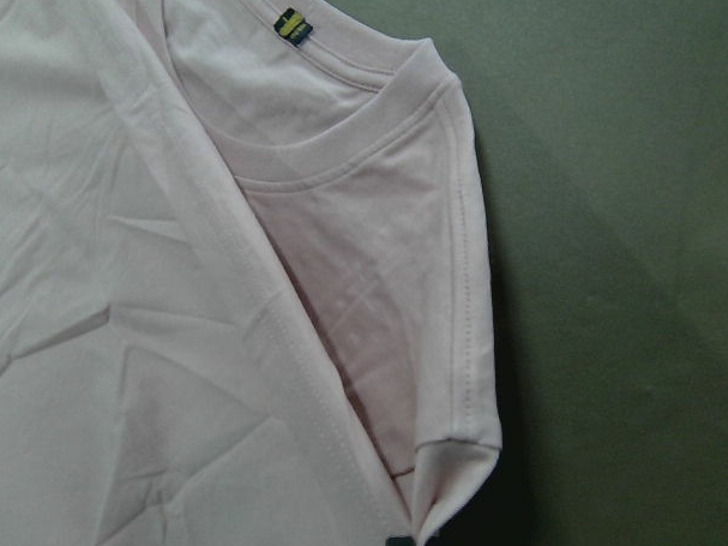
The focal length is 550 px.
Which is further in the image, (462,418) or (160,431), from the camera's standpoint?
(160,431)

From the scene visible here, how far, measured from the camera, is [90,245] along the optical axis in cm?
27.6

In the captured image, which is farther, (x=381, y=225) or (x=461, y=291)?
(x=381, y=225)

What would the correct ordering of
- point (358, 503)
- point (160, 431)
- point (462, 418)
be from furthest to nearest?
point (160, 431) > point (358, 503) > point (462, 418)

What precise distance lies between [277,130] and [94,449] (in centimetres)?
17.2

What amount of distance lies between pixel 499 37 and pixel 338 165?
0.260 ft

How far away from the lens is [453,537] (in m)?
0.200

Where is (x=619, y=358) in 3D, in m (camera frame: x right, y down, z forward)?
(0.086, 0.029, 0.186)

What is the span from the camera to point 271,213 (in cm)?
24.0

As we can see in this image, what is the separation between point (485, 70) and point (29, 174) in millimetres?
242

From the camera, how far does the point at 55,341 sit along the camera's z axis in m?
0.277

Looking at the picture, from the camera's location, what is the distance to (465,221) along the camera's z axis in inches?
7.97

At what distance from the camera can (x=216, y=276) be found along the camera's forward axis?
241 millimetres

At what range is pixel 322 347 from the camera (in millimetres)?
215

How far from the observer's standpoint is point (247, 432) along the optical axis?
233mm

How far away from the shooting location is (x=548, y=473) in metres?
0.191

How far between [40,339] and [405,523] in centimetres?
21.0

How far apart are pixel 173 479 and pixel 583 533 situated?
16.8cm

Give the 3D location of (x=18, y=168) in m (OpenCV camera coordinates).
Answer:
(-0.187, -0.056, 0.301)

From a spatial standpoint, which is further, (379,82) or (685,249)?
(379,82)

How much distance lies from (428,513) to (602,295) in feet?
0.304

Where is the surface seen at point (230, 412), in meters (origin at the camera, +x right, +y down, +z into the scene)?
(-0.057, 0.059, 0.237)

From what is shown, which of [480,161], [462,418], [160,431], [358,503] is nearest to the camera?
[462,418]
